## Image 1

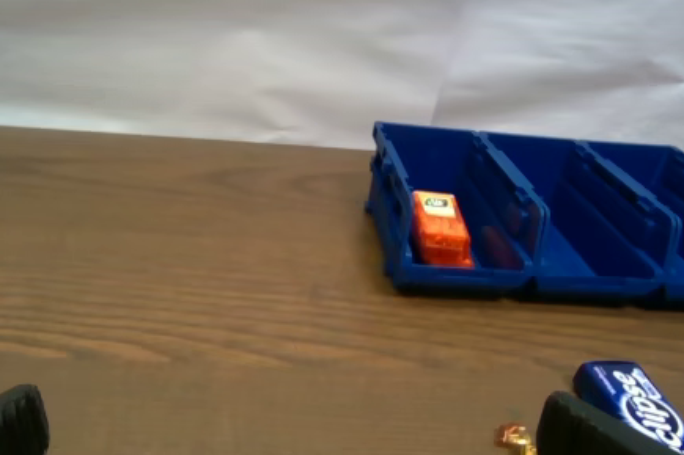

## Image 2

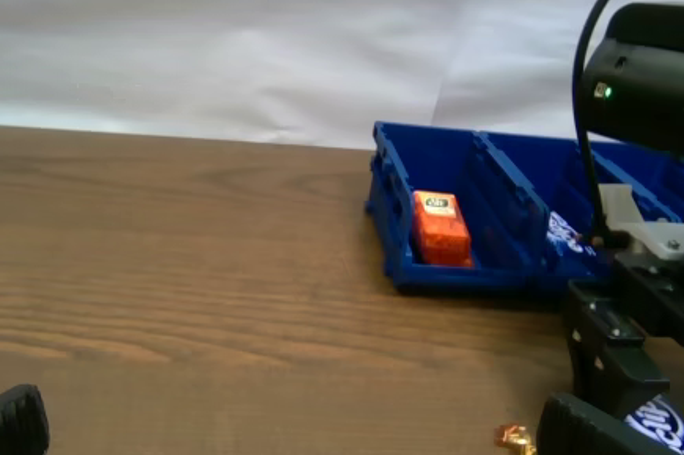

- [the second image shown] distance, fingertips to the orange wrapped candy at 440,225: 33 centimetres
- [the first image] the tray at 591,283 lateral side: Right
